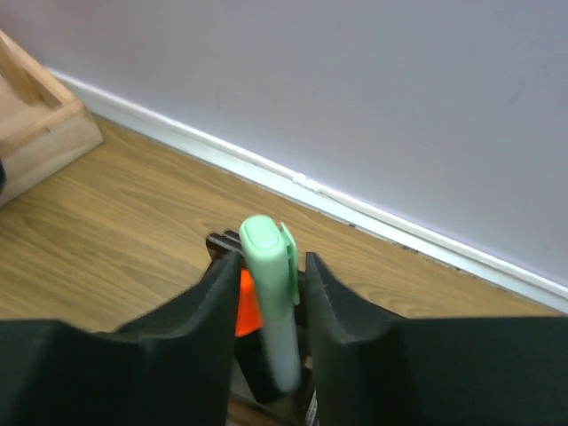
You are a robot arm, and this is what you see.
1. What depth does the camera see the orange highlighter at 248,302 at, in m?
0.148 m.
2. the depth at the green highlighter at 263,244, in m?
Roughly 0.130 m.
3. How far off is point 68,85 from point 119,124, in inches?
About 3.9 in.
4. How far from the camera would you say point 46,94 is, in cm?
About 37.4 cm.
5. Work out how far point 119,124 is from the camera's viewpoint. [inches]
I'd say 16.9 in.
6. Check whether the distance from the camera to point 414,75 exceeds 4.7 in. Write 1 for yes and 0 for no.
1
